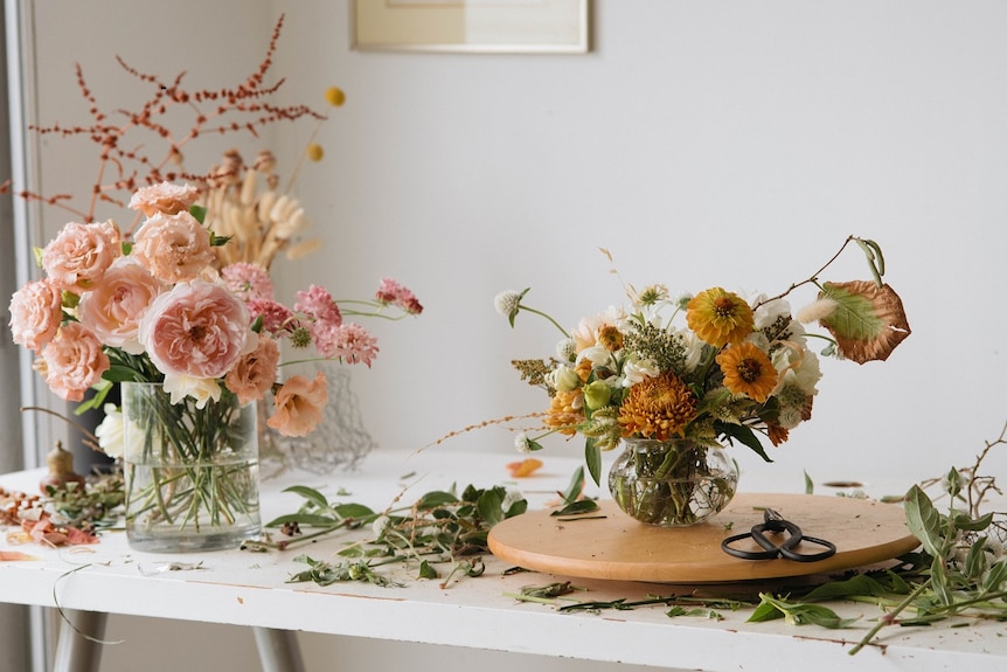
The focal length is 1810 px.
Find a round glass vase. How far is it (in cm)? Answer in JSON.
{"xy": [188, 471], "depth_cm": 205.2}
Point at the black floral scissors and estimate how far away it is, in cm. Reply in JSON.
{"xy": [777, 548], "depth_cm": 179.1}
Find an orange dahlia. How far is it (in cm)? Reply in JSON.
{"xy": [658, 408], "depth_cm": 183.6}
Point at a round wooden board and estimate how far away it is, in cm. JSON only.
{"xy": [700, 542], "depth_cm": 186.4}
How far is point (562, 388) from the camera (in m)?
1.917
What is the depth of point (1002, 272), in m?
2.790
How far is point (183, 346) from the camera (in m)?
1.930
